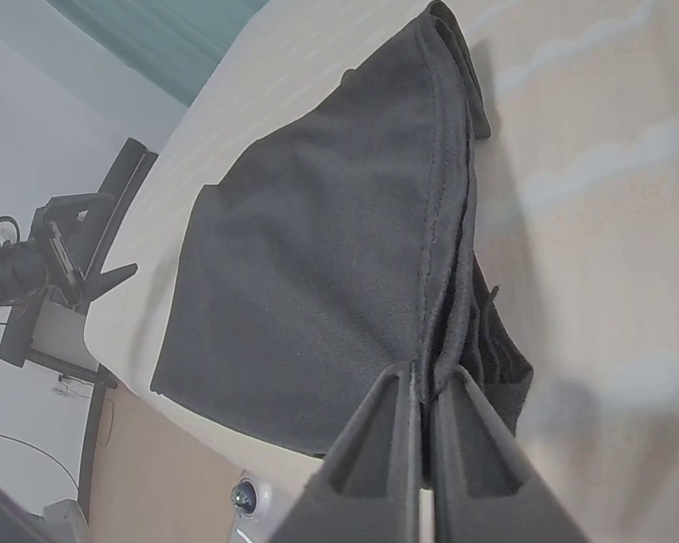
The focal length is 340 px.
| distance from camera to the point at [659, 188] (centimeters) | 7.6 |
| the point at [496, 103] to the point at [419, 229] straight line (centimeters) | 7.8 |
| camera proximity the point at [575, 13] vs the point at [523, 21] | point at [575, 13] |
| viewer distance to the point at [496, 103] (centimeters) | 13.9 |
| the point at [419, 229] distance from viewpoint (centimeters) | 13.3 |
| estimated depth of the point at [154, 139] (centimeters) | 226.7 |
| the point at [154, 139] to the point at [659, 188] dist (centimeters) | 279.4 |
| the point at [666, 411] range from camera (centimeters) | 6.3 |
